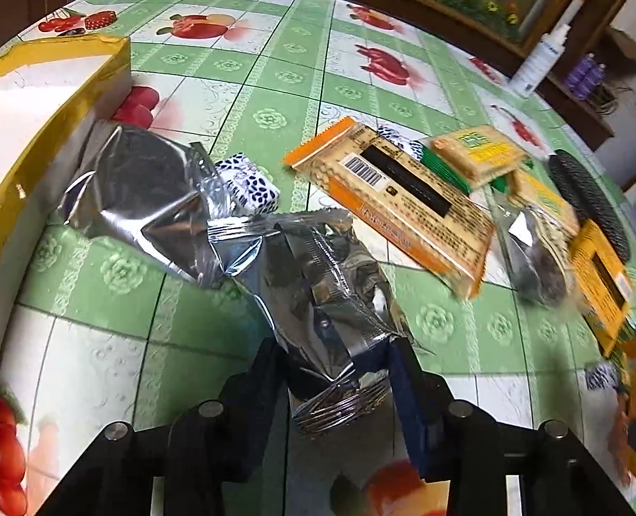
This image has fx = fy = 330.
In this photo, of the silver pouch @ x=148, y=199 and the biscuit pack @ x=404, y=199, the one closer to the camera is the silver pouch.
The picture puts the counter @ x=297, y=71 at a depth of 25.0 cm.
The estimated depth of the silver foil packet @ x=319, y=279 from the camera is 12.0 cm.
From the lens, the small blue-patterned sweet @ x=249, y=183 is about 15.1 cm away.
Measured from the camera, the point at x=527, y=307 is 18.6 cm away.
